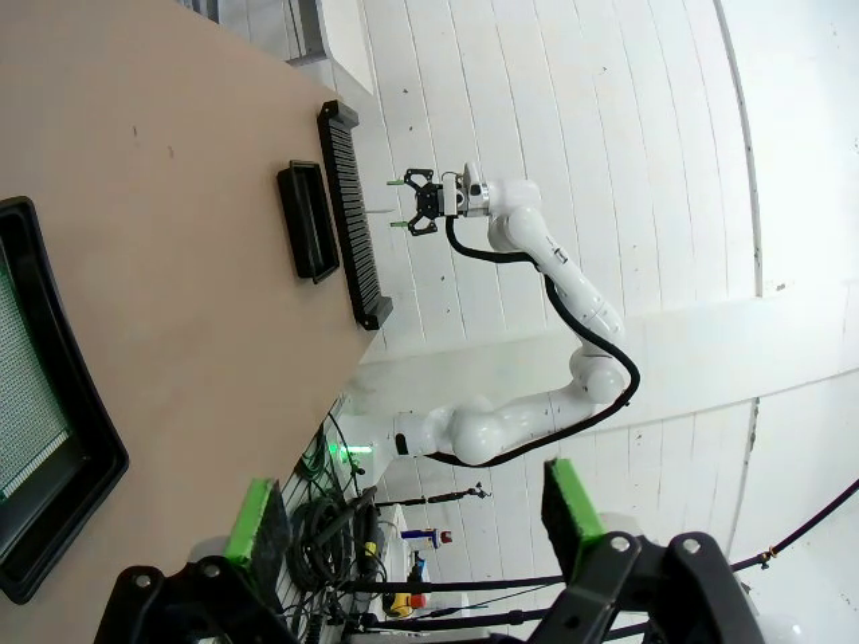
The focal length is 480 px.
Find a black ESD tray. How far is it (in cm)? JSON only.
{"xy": [299, 181], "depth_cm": 70.8}
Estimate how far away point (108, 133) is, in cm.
31.4
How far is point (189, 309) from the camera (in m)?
0.43
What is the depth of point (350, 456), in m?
1.13
